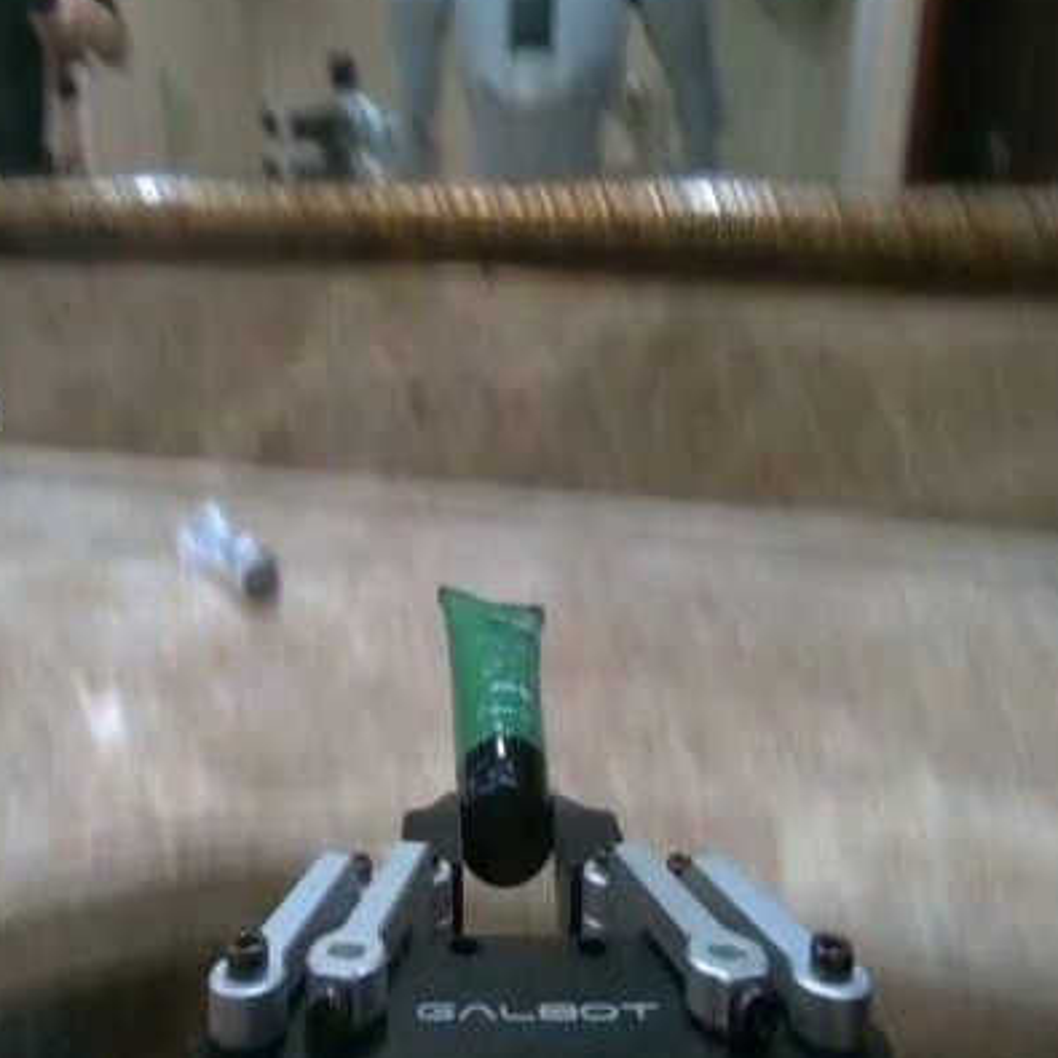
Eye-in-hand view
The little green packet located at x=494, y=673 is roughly 2.2 cm across.
